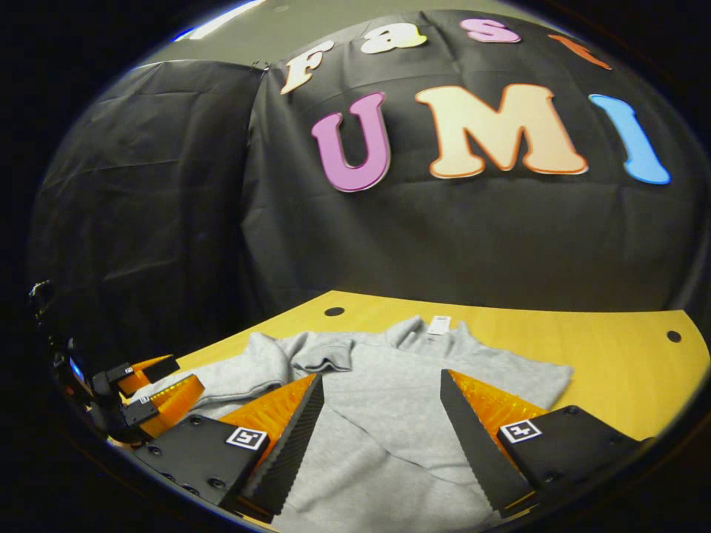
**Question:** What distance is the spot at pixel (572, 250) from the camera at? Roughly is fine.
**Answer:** 35 cm

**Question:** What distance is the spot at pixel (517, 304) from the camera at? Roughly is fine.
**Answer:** 47 cm

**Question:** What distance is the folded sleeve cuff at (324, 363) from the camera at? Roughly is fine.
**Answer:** 36 cm

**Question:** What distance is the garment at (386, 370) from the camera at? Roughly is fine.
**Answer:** 34 cm

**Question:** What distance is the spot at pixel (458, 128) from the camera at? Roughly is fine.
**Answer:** 43 cm

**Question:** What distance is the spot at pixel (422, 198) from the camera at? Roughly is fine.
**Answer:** 55 cm

